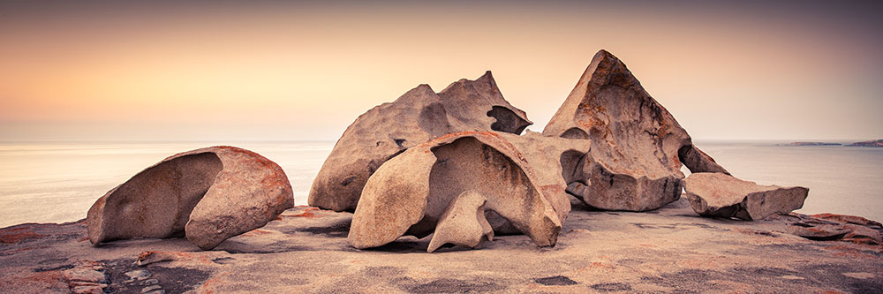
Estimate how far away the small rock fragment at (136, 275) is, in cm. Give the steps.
Opposite edges: (124, 274), (150, 274)
Real size ≈ 20.2 cm
Apparent size = 150 - 124 = 26 px
Focal length ≈ 480 px
Depth = focal length × real size / apparent size = 480 × 20.2 / 26 = 372.9 cm
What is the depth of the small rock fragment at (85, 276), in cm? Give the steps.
Opposite edges: (63, 273), (107, 276)
Real size ≈ 33.5 cm
Apparent size = √((107 - 63)² + (276 - 273)²) = 44 px
Depth = focal length × real size / apparent size = 480 × 33.5 / 44 = 365.5 cm
